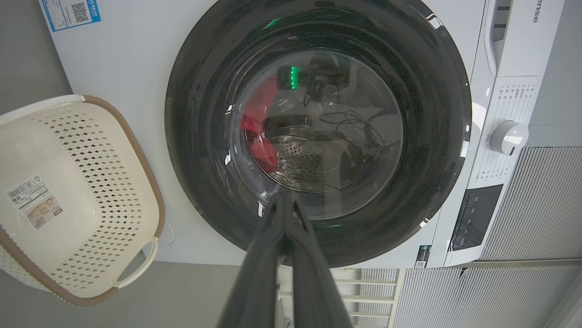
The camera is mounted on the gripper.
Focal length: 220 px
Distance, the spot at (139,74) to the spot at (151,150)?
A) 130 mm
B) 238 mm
A)

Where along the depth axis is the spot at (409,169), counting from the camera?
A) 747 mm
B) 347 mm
B)

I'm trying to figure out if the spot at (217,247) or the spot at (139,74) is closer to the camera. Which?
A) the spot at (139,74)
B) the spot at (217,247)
A)

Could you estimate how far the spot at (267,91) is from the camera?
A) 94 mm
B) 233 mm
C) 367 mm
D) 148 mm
C)

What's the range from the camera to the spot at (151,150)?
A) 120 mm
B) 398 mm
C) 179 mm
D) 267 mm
B)

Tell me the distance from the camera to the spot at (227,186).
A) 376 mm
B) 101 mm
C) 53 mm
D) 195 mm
A)

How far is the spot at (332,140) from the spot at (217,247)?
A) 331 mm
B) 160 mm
A)

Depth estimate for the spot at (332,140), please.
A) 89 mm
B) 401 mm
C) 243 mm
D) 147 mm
B)

